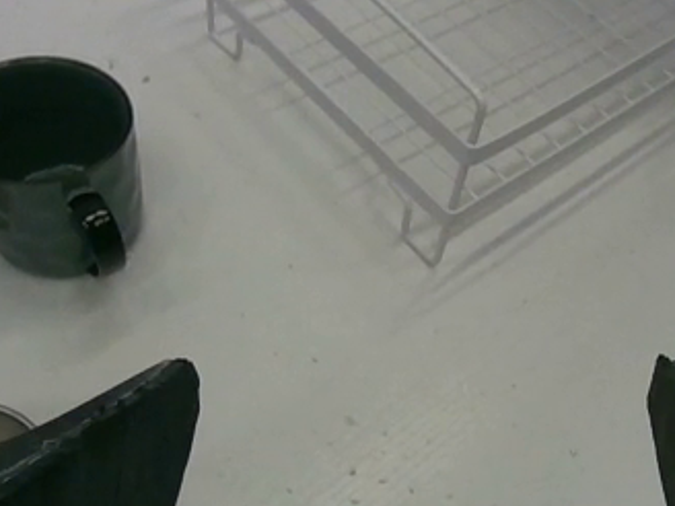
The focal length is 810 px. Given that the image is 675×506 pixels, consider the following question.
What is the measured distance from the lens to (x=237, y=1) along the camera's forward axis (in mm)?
634

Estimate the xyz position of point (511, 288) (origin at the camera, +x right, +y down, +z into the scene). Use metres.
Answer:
(0.110, 0.023, 0.495)

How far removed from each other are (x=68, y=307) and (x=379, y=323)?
17.1 centimetres

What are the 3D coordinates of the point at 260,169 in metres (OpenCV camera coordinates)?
(-0.048, -0.054, 0.536)

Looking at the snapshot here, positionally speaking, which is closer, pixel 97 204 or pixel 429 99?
pixel 97 204

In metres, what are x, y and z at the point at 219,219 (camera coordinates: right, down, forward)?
(-0.071, -0.020, 0.509)

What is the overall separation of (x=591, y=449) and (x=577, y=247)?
0.144 metres

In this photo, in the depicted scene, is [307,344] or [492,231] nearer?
[307,344]

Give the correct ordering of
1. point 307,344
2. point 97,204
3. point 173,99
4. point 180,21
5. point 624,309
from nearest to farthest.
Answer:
point 97,204 < point 307,344 < point 624,309 < point 173,99 < point 180,21

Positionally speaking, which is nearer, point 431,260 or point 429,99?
point 431,260

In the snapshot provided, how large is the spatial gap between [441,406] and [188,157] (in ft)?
0.757

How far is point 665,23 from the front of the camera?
26.62 inches

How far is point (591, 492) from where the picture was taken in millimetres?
418

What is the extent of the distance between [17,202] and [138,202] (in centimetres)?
7.6

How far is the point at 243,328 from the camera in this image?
0.465 m

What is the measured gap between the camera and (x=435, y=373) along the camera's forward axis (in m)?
0.456

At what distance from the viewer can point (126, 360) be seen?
44.8 cm

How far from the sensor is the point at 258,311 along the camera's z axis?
0.472 m

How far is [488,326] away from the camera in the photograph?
0.478 metres

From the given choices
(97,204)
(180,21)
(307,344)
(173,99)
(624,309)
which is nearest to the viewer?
(97,204)

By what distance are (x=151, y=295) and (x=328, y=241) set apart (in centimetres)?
10.9

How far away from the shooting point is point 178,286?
0.478 meters

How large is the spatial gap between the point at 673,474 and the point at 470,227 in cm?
40.3
